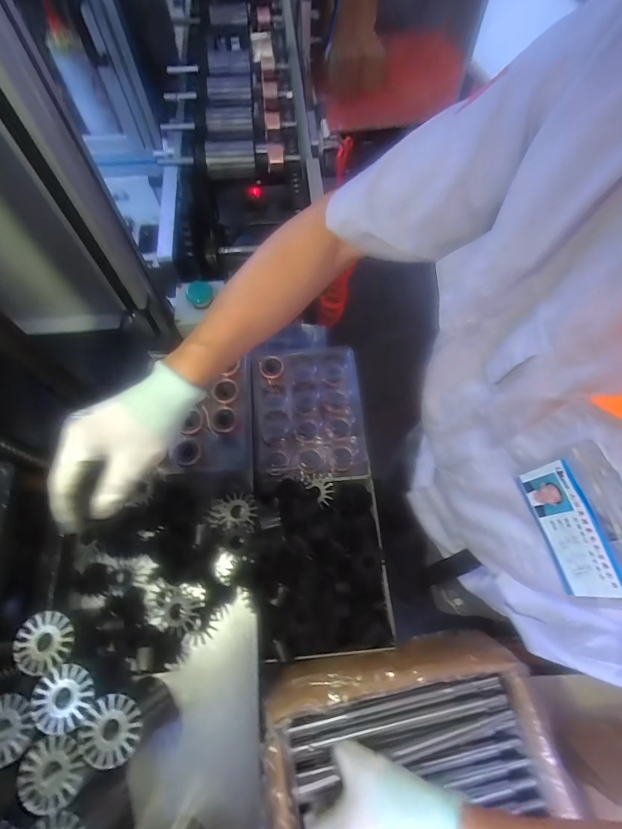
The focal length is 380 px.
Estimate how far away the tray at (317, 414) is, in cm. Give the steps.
Endpoints: (314, 347), (314, 476)
Real size ≈ 18.7 cm
Size in the image = 476 - 347 = 129 px
Depth = focal length · real size / size in the image = 380 · 18.7 / 129 = 55.1 cm
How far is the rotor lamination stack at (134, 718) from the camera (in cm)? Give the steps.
Endpoints: (83, 758), (164, 684)
Real size ≈ 10.8 cm
Size in the image = √((164 - 83)² + (758 - 684)²) = 110 px
Depth = focal length · real size / size in the image = 380 · 10.8 / 110 = 37.3 cm
